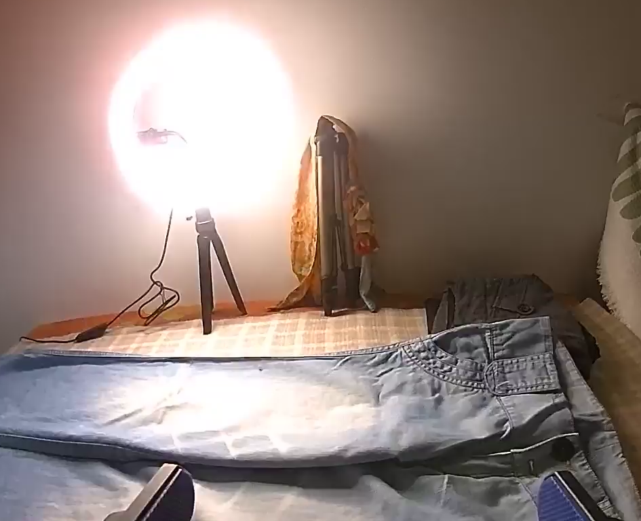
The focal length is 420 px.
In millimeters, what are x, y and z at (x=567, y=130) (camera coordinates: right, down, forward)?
(432, -259, 640)

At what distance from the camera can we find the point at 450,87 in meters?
0.633

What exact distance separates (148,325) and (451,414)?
55.4 cm

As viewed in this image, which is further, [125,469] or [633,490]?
[125,469]

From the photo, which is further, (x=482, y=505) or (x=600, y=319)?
(x=600, y=319)

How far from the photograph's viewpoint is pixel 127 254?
760 millimetres

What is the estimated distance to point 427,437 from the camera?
363 mm

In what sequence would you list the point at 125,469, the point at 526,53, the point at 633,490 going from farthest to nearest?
the point at 526,53 → the point at 125,469 → the point at 633,490

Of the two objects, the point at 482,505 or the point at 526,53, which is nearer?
the point at 482,505

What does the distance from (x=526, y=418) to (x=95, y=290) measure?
2.646ft

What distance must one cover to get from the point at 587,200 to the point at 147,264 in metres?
0.851

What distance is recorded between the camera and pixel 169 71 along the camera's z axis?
24.71 inches

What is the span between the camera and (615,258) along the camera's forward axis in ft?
2.057

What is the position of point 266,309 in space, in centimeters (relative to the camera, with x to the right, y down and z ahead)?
(-9.5, 8.5, 73.4)

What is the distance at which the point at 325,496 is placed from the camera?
332mm

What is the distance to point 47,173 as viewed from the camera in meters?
0.694

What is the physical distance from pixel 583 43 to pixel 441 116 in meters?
0.323

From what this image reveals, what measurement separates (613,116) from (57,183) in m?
1.064

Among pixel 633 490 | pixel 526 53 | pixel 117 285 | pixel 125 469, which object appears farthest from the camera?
pixel 117 285

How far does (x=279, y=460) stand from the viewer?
0.361 meters

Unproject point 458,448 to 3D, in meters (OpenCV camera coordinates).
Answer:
(0.130, 0.175, 0.349)

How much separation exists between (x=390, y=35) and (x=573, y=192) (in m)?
0.433

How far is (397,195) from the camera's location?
2.301 feet
